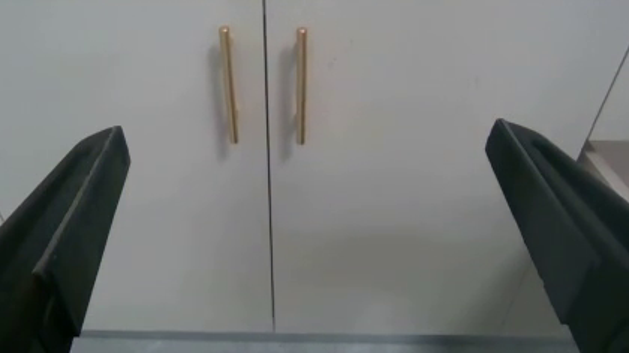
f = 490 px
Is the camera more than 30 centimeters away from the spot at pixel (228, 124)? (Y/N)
Y

